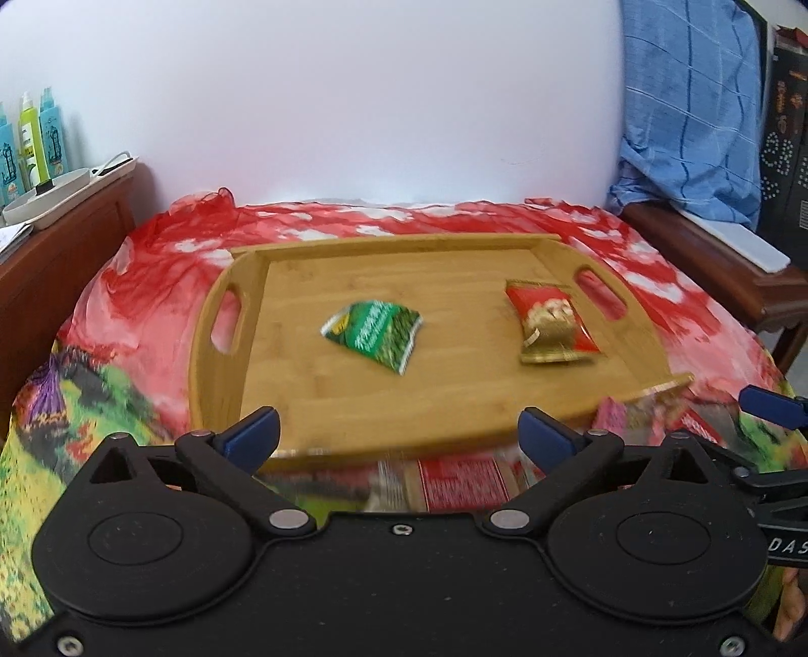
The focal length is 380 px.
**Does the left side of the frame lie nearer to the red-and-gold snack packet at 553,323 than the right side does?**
no

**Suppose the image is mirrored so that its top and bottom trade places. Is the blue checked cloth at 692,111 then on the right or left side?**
right

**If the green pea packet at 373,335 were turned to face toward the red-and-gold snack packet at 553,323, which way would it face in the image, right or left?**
right

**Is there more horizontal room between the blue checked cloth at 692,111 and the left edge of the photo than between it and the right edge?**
yes

